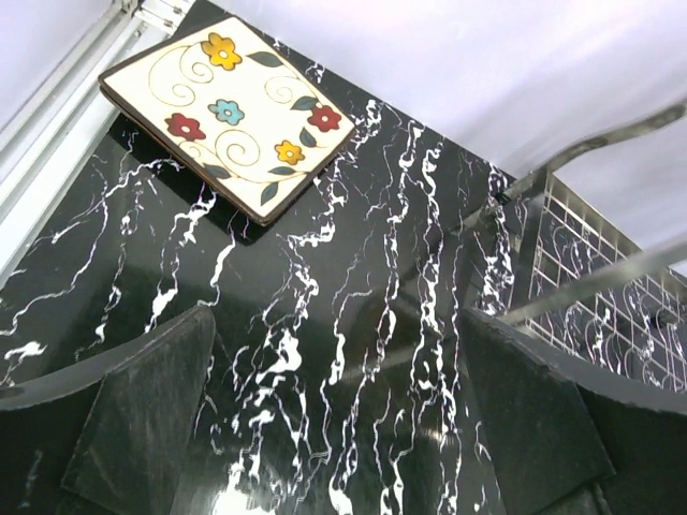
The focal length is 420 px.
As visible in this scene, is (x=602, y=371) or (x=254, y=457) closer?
(x=602, y=371)

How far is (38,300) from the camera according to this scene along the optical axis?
12.86 inches

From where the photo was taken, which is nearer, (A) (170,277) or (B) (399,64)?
(A) (170,277)

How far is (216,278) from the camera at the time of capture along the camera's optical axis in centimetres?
40.1

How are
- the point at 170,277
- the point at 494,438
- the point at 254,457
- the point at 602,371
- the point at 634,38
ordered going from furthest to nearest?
the point at 634,38 > the point at 170,277 > the point at 254,457 > the point at 494,438 > the point at 602,371

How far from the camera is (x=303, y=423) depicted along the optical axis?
0.39 meters

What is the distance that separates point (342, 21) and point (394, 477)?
1.774 ft

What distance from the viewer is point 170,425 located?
10.8cm

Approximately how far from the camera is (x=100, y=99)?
0.42 m

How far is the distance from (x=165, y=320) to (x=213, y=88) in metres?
0.26

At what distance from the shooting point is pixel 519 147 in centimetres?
65.8

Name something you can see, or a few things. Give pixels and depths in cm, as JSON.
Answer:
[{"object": "table", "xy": [354, 269], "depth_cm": 48.1}, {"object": "floral plate", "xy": [228, 111], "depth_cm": 46.0}]

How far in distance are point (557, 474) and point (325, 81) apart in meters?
0.59

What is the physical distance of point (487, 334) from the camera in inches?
4.84

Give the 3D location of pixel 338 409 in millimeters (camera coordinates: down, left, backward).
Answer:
(144, 6, -406)

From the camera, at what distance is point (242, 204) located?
412 mm

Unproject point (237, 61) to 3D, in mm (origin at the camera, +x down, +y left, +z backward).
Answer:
(-238, 128, -495)

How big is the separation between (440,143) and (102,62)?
46.2cm
